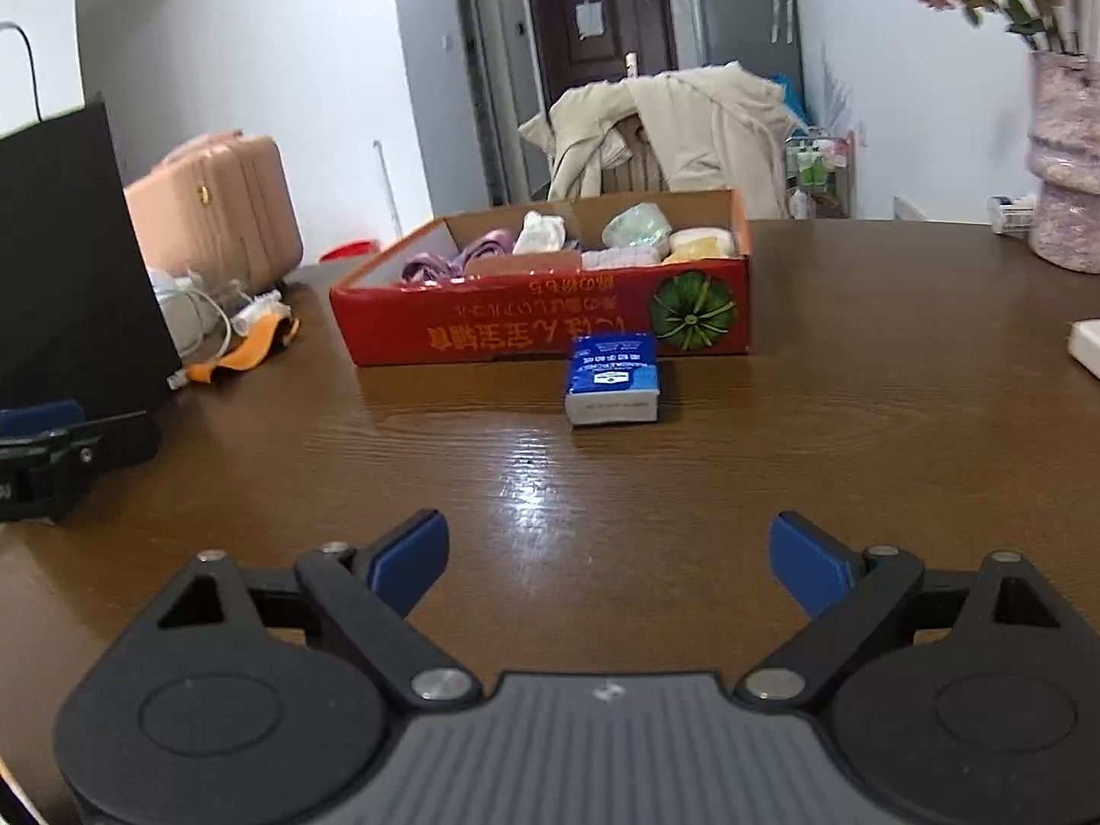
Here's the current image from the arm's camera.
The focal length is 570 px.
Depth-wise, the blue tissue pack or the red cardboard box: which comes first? The blue tissue pack
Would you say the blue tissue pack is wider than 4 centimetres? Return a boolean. True
